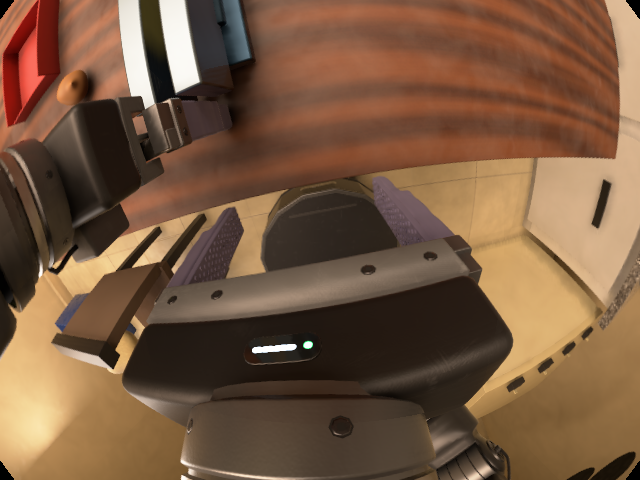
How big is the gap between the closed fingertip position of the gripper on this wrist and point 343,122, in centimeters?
8.6

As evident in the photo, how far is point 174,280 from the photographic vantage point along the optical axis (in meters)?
0.103

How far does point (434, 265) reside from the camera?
0.065m

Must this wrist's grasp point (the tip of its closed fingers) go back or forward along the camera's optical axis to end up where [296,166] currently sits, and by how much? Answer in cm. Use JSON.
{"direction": "forward", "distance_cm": 3.1}

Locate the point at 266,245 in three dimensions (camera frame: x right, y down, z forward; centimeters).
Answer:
(-21.1, 2.2, 90.5)

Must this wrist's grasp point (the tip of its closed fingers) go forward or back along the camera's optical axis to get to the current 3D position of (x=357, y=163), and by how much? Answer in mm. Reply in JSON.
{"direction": "forward", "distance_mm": 32}

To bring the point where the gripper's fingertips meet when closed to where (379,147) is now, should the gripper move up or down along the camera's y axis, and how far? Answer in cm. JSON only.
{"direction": "up", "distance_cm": 6.1}

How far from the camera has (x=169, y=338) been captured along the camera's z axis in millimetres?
56

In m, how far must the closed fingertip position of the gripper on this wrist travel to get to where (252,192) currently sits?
0.073

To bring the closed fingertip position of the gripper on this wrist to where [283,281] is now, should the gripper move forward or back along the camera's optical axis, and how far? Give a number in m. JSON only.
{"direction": "back", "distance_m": 0.111}

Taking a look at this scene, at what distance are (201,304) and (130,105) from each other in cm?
10.0

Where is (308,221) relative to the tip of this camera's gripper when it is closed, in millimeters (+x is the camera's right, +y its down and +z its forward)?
(-30, -40, 677)

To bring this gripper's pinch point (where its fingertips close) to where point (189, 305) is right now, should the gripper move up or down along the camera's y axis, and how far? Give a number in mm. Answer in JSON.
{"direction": "down", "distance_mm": 51}

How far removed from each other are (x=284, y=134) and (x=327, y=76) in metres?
0.067

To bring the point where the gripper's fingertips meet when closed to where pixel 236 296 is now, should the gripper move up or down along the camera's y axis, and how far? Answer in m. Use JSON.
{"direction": "down", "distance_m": 0.046}

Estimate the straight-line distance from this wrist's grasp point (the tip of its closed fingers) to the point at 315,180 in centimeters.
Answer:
5.0

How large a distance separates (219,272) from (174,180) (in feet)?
0.481

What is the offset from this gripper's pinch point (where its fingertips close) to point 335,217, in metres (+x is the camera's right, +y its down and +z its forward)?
(0.069, -0.055, 0.674)

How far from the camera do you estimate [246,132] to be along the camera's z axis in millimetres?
193

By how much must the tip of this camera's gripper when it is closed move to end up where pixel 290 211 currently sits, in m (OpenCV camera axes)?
(-0.094, -0.075, 0.652)
